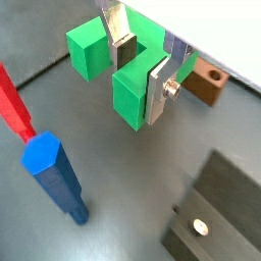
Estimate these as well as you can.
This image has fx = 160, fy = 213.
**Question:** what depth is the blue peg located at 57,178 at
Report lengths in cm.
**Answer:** 9.8 cm

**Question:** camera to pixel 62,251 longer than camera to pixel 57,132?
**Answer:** no

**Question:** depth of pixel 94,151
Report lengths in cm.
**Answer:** 21.0 cm

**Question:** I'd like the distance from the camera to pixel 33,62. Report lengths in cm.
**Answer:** 26.9 cm

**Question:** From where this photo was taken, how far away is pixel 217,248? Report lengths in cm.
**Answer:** 15.2 cm

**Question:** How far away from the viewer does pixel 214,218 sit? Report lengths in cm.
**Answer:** 16.4 cm

